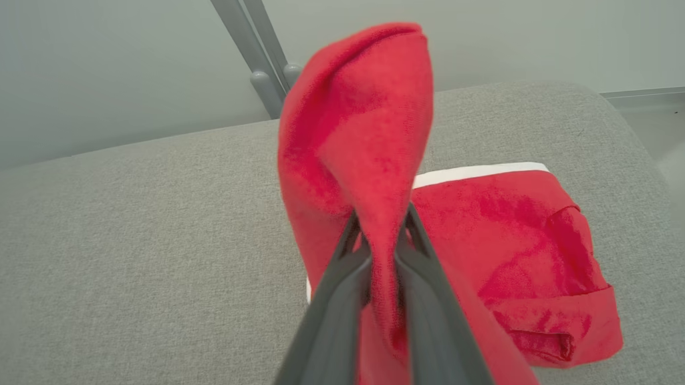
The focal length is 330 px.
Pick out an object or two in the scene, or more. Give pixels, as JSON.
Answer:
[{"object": "garment", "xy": [357, 143]}]

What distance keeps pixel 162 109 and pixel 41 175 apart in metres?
0.32

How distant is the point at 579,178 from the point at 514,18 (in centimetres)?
39.2

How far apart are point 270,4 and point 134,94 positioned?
13.90 inches

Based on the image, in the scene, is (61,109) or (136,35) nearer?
(136,35)

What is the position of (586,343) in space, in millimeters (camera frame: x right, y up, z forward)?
(167, -104, 211)

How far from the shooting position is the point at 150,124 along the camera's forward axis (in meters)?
0.76

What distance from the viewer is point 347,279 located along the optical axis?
0.07m

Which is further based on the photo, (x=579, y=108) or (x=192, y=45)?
(x=192, y=45)

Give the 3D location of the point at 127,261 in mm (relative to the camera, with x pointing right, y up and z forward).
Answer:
(-210, -68, 340)

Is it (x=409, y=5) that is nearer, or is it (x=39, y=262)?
(x=39, y=262)

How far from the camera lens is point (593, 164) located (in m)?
0.31

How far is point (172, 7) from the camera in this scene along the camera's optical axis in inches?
21.03

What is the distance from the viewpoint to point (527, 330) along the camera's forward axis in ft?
0.71

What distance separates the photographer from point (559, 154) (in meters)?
0.32

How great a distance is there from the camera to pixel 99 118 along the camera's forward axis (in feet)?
2.41

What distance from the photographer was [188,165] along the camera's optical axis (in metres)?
0.40

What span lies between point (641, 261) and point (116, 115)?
2.973 ft
